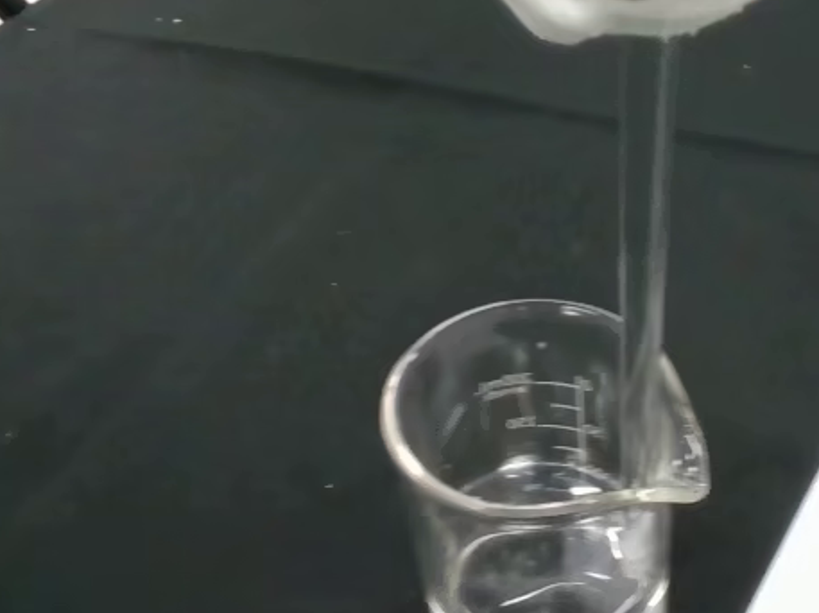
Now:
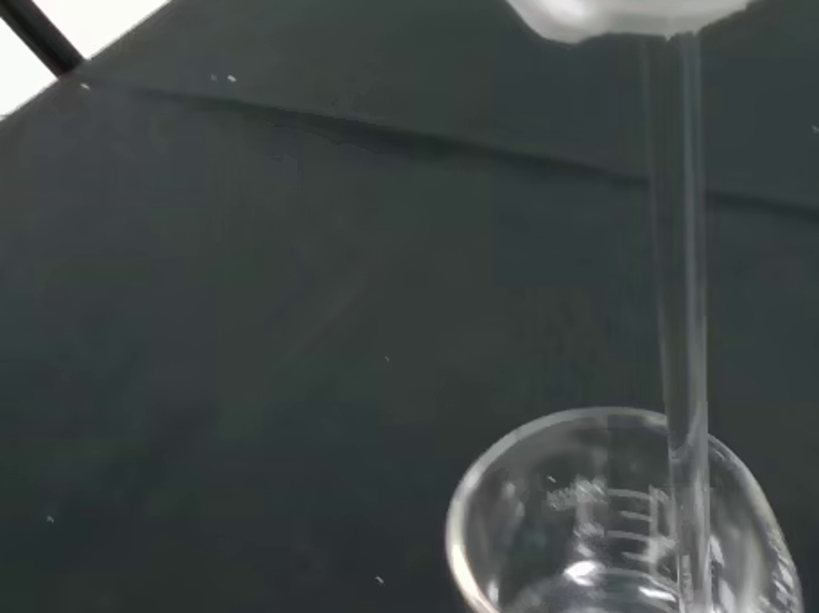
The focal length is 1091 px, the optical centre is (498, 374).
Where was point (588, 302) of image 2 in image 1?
[528, 229]
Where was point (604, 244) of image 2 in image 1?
[544, 176]
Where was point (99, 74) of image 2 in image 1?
[45, 17]
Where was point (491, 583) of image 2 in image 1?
[430, 462]
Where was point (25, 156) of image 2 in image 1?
out of view
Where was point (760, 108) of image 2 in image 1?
[696, 47]
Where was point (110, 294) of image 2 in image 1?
[61, 228]
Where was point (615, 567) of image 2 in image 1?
[545, 459]
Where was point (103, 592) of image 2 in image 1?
[60, 503]
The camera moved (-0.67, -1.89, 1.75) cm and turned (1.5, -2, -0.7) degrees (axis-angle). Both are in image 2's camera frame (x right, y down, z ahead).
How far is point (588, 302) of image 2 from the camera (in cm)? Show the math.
Match in image 1: (528, 229)
Lens distortion: small
Without the rotation = (528, 229) rotated by (-1.5, 2, 0.7) degrees = (568, 258)
Parallax in y = 258 - 302 = -44 px
Pixels from centre = 258 - 374 = -116 px
Depth = (focal length * move down - pixels from centre * move ahead) / parallax = (1091 * (-1.89) - (-116) * 1.75) / (-44) = (-2061.99 - (-203)) / (-44) = -1858.99 / (-44) = 42.2 cm
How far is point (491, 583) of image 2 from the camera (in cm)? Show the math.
Match in image 1: (430, 462)
Lens distortion: small
Without the rotation = (430, 462) rotated by (-1.5, 2, 0.7) degrees = (467, 490)
Parallax in y = 490 - 583 = -93 px
Pixels from centre = 490 - 374 = 116 px
Depth = (focal length * move down - pixels from centre * move ahead) / parallax = (1091 * (-1.89) - 116 * 1.75) / (-93) = (-2061.99 - 203) / (-93) = -2264.99 / (-93) = 24.4 cm
